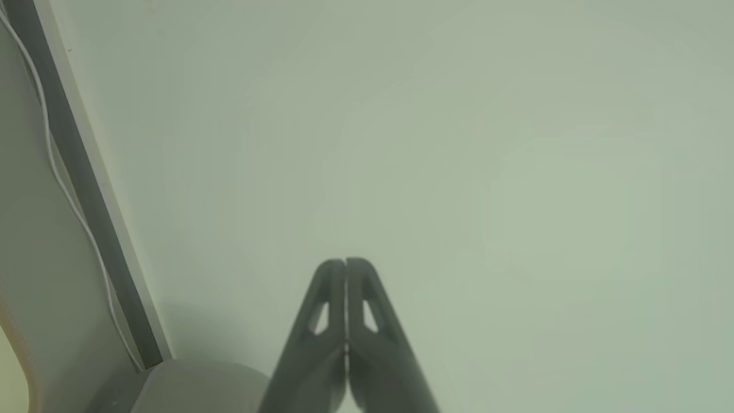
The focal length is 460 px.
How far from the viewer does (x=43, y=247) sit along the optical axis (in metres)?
0.68

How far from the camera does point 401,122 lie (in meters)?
0.70

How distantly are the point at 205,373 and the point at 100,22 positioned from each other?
57.0 centimetres

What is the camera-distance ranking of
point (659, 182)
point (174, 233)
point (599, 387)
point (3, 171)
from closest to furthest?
1. point (3, 171)
2. point (659, 182)
3. point (174, 233)
4. point (599, 387)

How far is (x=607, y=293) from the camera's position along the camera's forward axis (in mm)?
811

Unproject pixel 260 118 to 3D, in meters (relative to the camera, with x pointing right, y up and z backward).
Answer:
(-0.161, 0.134, -0.708)

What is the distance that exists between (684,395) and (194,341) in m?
1.00

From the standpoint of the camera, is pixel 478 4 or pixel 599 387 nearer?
pixel 478 4

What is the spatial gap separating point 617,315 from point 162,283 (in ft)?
2.79

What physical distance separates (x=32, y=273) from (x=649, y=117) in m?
0.93

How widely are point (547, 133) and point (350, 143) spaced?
0.29m

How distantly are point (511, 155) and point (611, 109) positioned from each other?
151 millimetres

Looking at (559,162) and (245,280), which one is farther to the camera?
(245,280)

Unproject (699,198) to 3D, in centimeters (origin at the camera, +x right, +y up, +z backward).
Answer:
(52.5, 1.2, -72.6)

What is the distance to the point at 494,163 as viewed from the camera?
72.4 centimetres

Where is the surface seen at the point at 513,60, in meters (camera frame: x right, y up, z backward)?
(0.204, 0.202, -0.655)

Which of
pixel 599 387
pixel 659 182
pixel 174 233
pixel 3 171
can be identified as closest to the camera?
pixel 3 171

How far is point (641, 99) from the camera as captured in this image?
668 millimetres

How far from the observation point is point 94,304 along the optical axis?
793 millimetres

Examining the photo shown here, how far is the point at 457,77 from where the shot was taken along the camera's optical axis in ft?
2.19

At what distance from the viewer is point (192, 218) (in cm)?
79.4

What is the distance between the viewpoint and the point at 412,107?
69.2cm

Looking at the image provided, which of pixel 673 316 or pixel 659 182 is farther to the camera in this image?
pixel 673 316
